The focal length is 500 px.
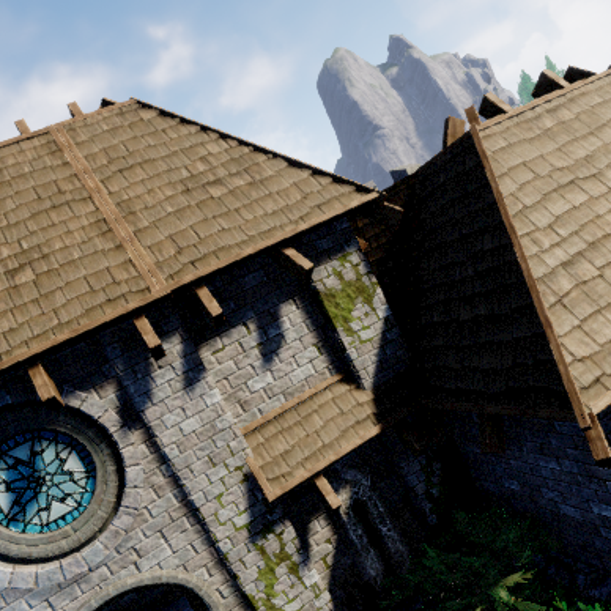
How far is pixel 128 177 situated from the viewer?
771cm

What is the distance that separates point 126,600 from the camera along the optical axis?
36.2 feet

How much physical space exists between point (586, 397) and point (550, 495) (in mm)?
2414

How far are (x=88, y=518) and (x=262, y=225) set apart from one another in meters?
4.49

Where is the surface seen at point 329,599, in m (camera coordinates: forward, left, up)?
(6.85, -0.36, -4.30)

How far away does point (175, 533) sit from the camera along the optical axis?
6448mm

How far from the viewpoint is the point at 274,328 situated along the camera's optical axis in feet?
24.2

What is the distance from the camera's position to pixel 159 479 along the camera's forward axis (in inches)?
256

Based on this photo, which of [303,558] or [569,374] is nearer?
[569,374]

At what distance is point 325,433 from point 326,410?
38 centimetres

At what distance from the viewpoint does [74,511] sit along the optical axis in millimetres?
6356

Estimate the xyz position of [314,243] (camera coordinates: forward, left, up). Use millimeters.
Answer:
(7541, -140, 861)

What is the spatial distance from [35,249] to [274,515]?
15.7 ft

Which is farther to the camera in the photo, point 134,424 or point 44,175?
point 44,175

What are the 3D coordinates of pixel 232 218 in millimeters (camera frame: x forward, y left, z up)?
(7269, 1000, 1162)

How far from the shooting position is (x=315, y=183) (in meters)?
7.70

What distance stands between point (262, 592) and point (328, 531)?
50.5 inches

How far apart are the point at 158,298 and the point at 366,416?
331cm

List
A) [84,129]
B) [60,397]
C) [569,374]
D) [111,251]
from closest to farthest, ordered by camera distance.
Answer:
[569,374] → [60,397] → [111,251] → [84,129]

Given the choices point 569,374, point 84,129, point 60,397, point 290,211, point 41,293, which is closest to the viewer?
point 569,374

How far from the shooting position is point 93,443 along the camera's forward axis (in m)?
6.45

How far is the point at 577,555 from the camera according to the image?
6.39 meters

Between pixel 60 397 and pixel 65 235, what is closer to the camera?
pixel 60 397
